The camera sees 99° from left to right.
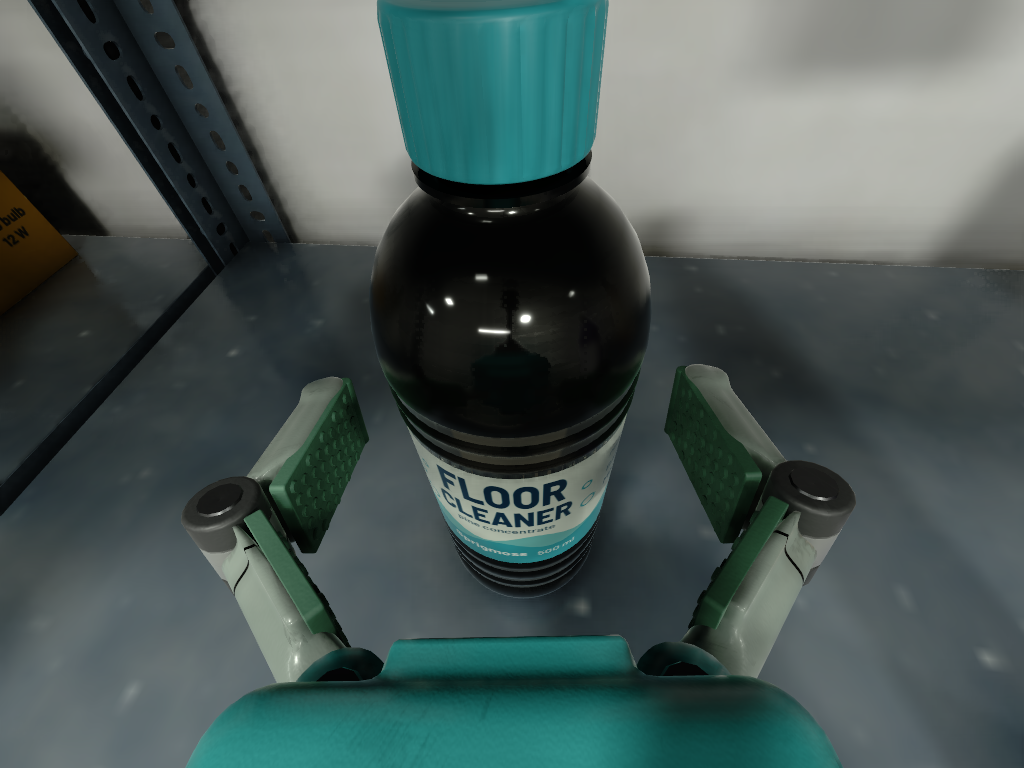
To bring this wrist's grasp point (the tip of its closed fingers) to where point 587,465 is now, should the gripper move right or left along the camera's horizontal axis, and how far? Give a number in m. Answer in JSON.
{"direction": "right", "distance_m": 0.019}

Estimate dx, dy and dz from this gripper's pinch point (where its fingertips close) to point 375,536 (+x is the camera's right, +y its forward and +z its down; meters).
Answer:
(-0.068, 0.080, 0.070)

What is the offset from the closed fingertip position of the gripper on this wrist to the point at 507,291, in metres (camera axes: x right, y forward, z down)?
(-0.001, -0.063, -0.021)

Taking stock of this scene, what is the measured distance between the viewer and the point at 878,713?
0.539ft

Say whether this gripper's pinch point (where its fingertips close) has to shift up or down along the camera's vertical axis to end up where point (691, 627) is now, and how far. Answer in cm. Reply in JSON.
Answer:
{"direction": "down", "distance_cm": 3.7}

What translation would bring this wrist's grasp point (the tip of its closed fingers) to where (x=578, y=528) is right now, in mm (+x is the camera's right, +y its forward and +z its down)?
(22, 9, 42)

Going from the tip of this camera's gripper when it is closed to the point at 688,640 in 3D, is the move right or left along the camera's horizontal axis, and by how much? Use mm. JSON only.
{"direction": "right", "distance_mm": 29}

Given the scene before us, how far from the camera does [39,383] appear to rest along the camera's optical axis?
11.51 inches

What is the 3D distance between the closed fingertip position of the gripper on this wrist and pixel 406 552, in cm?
11.8

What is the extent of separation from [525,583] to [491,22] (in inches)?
6.73

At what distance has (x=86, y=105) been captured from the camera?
0.353 m

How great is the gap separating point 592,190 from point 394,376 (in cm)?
5.4

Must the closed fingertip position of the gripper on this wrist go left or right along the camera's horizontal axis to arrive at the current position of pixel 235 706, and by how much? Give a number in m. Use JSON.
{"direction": "left", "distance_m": 0.032}

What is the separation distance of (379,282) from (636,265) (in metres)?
0.050

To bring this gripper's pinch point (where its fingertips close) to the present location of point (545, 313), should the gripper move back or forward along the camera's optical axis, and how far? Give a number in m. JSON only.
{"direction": "back", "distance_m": 0.062}

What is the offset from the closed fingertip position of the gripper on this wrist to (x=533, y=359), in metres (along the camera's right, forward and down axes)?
(0.003, -0.059, -0.010)

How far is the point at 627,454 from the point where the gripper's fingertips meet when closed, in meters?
0.125

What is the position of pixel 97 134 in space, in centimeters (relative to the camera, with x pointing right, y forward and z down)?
(-35.3, 37.1, -21.2)

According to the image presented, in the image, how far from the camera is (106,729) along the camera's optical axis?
0.562ft

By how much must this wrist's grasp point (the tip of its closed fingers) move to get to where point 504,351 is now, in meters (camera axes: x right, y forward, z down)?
(-0.002, -0.060, -0.012)
